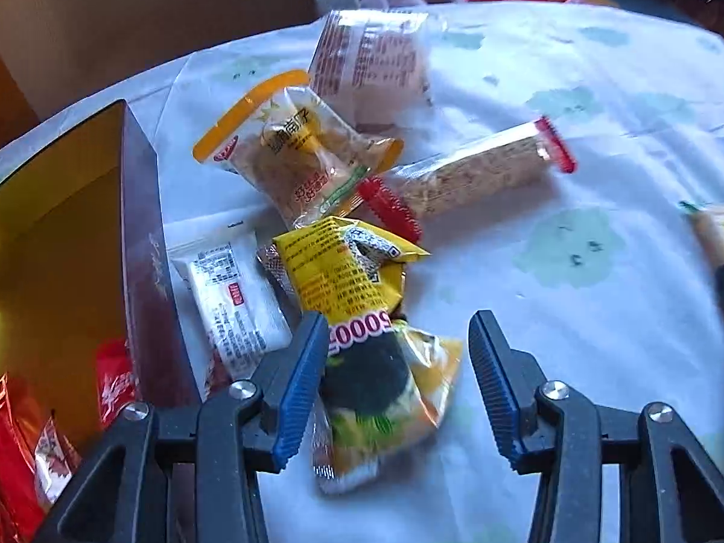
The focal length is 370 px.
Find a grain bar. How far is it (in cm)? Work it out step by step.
Pixel: (478, 166)
Edges: (469, 142), (487, 196)
Size in pixels = √((487 - 469)² + (196 - 142)²) = 57 px
Real size ≈ 2.9 cm
Depth = focal length · real size / size in pixels = 370 · 2.9 / 57 = 18.8 cm
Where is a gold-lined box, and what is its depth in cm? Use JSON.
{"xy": [140, 221], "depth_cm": 16.0}
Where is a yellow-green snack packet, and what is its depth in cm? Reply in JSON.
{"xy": [387, 390], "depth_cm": 12.0}
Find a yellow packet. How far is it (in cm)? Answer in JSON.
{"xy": [344, 269], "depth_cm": 14.5}
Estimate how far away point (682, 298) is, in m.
0.151
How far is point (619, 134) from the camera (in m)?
0.221
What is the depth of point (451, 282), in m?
0.170
